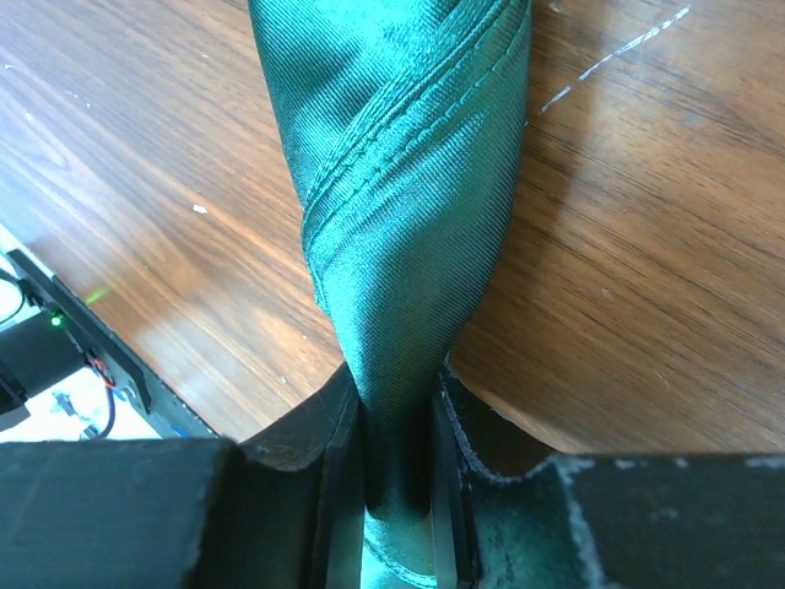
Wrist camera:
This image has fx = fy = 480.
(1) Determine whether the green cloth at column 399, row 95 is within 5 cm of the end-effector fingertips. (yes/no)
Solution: No.
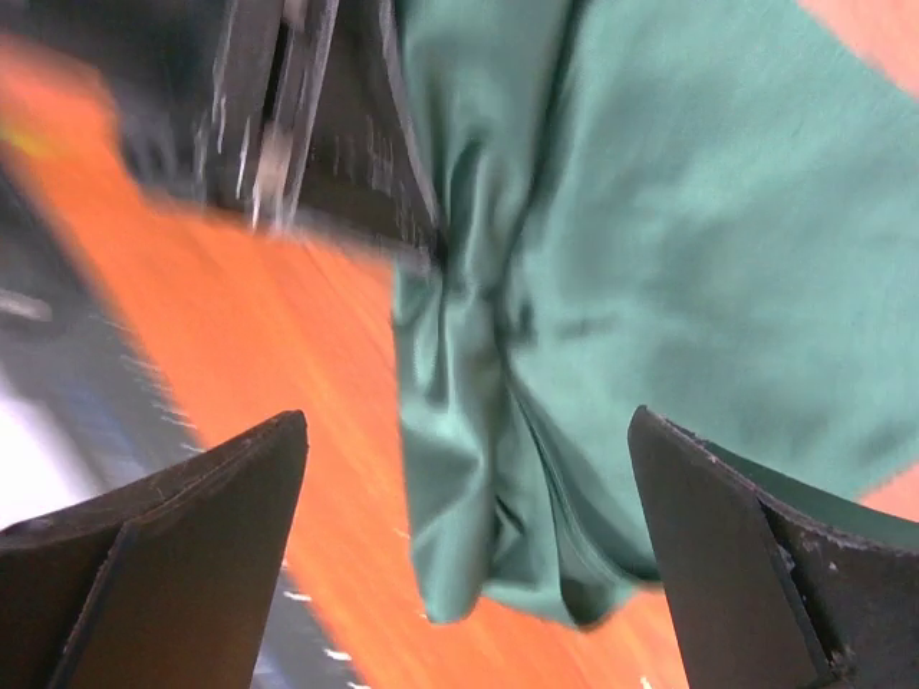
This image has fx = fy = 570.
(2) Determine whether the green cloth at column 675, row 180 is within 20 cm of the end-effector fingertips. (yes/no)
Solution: Yes.
